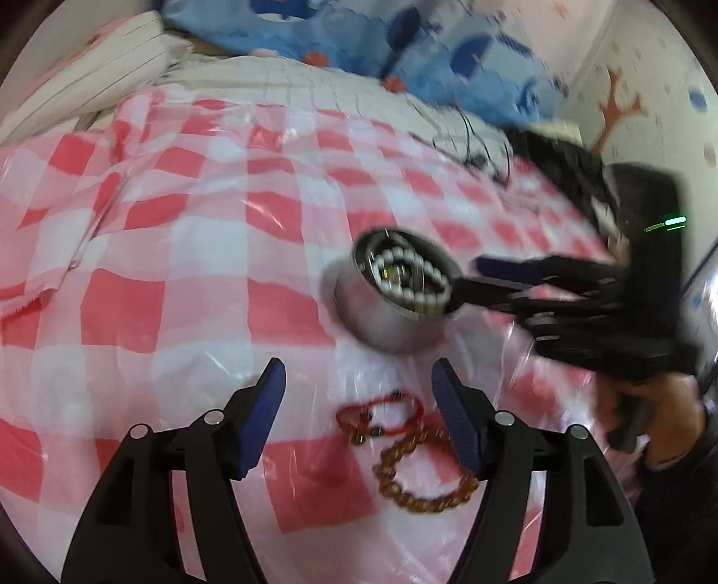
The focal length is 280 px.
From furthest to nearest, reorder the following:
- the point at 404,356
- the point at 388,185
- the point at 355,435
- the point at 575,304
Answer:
1. the point at 388,185
2. the point at 404,356
3. the point at 355,435
4. the point at 575,304

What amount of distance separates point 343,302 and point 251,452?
140 millimetres

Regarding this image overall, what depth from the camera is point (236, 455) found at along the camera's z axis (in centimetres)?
6.4

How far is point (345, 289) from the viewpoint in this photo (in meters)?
0.20

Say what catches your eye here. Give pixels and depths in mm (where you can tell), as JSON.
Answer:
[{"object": "checkered cloth", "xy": [180, 269], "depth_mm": 153}, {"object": "amber bracelet", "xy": [422, 476]}]

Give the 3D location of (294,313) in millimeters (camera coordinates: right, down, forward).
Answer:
(-40, 13, 177)

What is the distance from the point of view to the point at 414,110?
0.66 metres

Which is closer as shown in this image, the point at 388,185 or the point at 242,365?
the point at 242,365

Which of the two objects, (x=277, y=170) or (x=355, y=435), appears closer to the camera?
(x=355, y=435)

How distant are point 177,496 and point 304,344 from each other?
118mm

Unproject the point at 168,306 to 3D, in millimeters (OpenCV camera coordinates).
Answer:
(-113, 8, 138)

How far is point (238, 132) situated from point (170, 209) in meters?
0.22

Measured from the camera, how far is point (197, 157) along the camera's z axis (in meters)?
0.26

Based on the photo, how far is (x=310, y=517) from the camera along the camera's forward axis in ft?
0.34

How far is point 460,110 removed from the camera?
0.78 metres

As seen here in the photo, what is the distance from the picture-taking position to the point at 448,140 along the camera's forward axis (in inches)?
25.03

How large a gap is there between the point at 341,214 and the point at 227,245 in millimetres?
136

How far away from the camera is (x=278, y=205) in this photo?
0.783 ft
